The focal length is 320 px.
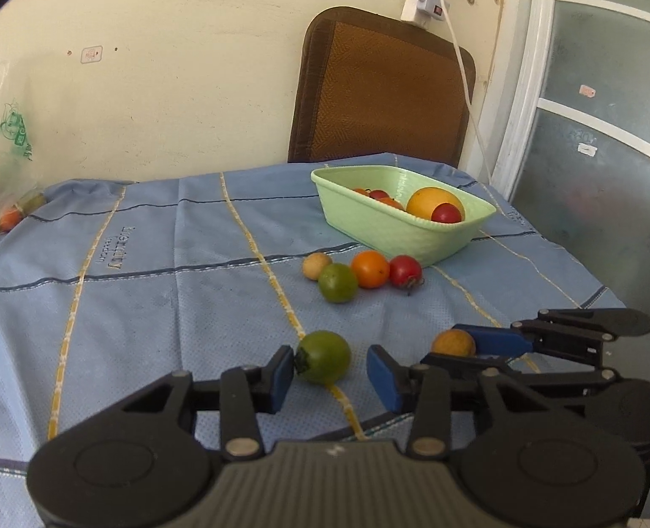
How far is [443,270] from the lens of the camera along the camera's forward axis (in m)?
0.28

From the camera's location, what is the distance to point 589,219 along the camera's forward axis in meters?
0.43

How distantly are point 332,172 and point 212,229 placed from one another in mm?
152

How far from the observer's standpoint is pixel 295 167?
1.504ft

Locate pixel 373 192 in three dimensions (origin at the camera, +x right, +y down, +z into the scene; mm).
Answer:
(59, -88, 378)

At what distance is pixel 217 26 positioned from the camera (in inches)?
13.12

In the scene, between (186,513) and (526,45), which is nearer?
(186,513)

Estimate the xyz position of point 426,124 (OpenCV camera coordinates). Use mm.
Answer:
(192, -271, 543)

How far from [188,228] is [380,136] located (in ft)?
1.24

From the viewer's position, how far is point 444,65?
1.561 ft

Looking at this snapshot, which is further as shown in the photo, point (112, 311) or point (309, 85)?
point (309, 85)

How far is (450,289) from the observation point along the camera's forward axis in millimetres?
257

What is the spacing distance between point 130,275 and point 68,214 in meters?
0.20

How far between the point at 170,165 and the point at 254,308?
339mm

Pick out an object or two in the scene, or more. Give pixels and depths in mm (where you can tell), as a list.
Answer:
- small tan fruit (315,266): 235 mm
- large yellow fruit (433,202): 287 mm
- white cable (466,99)
- green tomato (323,356): 144 mm
- light green basket (394,238): 274 mm

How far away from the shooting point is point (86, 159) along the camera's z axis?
0.35m

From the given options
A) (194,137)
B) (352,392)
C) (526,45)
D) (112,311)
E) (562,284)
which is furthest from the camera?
(526,45)

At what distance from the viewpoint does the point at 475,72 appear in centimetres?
51.9
